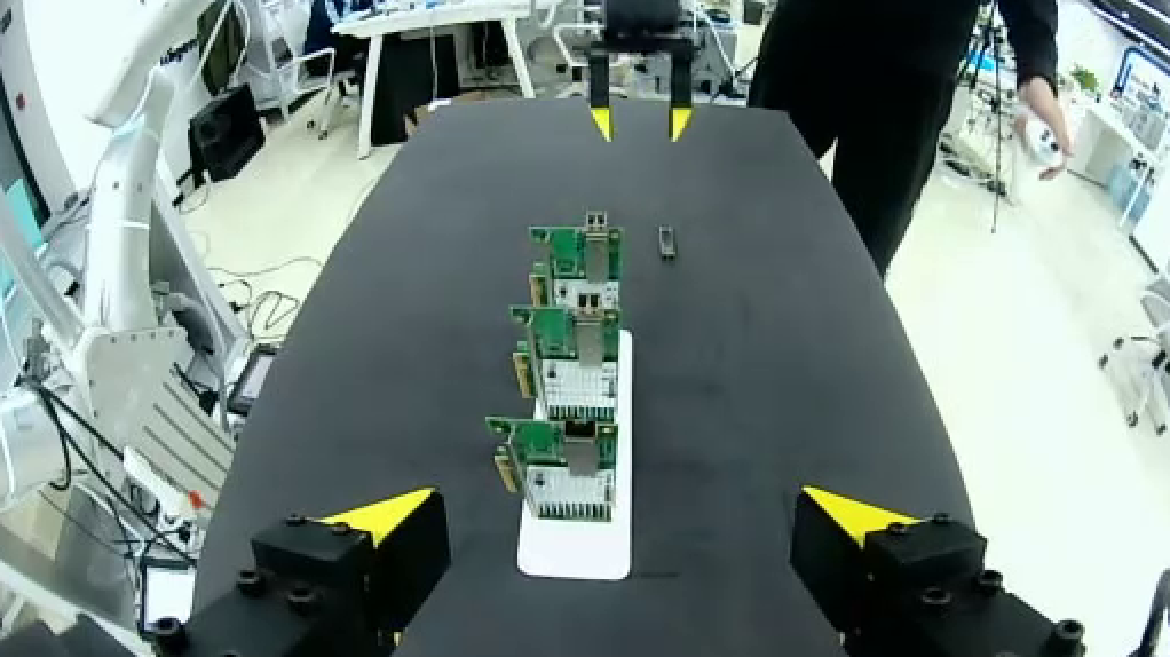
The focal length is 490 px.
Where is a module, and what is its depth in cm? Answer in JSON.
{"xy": [559, 463], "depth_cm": 24.2}
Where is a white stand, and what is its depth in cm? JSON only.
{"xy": [555, 548], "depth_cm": 31.6}
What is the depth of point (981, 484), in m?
1.128
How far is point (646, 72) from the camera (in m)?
2.507
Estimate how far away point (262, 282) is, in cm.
161.0
